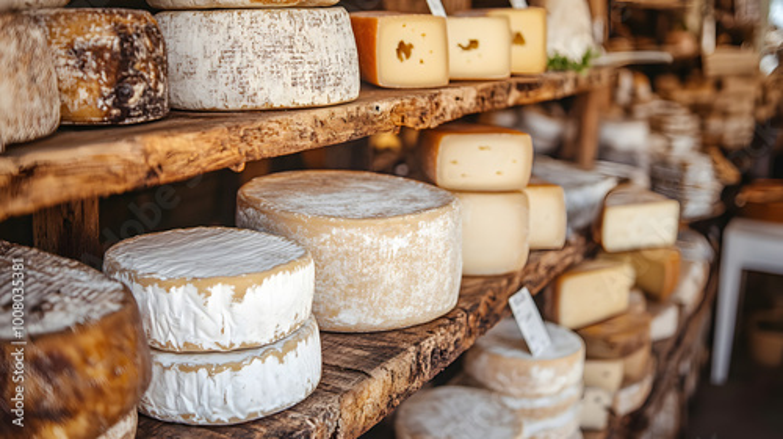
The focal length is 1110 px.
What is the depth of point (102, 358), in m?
0.903
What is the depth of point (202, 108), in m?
1.129
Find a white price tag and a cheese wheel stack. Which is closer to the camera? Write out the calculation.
White price tag: at (530, 322), depth ≈ 156.6 cm
Cheese wheel stack: at (223, 322), depth ≈ 105.3 cm
Compare the depths: 105.3 < 156.6
Closer to the camera: cheese wheel stack
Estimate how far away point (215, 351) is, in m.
1.068
